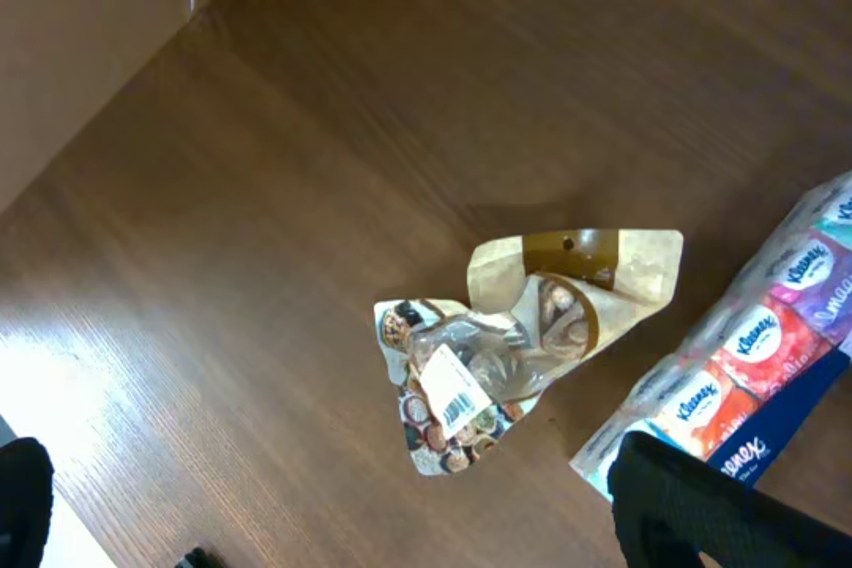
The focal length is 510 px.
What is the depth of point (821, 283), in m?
0.313
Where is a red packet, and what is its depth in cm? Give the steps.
Position in the image: (772, 347)
Edges: (739, 382), (800, 318)
Size in pixels = √((800 - 739)² + (382 - 318)²) = 88 px
Physical size ≈ 5.4 cm
Depth = focal length · physical size / size in pixels = 510 · 5.4 / 88 = 31.3 cm
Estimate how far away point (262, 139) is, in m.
0.457
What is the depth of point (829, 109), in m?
0.389
